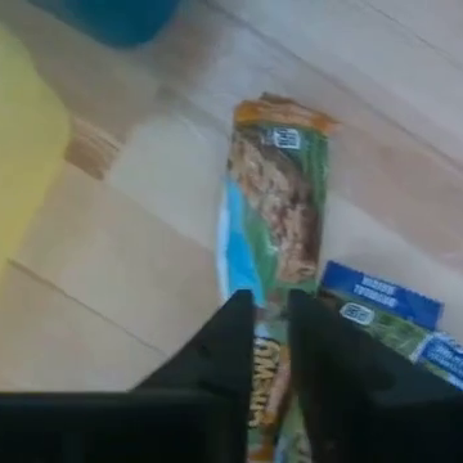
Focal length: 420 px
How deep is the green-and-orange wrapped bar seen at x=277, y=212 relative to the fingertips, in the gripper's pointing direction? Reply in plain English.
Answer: Projected onto the approach axis, the distance from the fingertips to the green-and-orange wrapped bar seen at x=277, y=212 comes to 38 mm.
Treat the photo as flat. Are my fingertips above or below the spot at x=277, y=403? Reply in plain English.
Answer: The fingertips appear above the spot at x=277, y=403 in the photo.
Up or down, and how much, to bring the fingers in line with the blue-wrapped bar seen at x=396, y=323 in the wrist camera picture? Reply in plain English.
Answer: In the gripper's frame, the blue-wrapped bar seen at x=396, y=323 sits relative to its pointing line, up or down, at 24 mm down.
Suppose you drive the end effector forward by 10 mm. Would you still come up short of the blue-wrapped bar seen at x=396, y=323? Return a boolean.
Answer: true
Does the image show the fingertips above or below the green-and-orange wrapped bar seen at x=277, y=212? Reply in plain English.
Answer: The fingertips appear below the green-and-orange wrapped bar seen at x=277, y=212 in the image.
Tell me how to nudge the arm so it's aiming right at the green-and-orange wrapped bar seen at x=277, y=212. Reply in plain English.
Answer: To point right at the green-and-orange wrapped bar seen at x=277, y=212, I need to shift 5 mm right and 13 mm up.
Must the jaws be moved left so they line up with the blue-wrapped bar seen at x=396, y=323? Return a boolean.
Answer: false
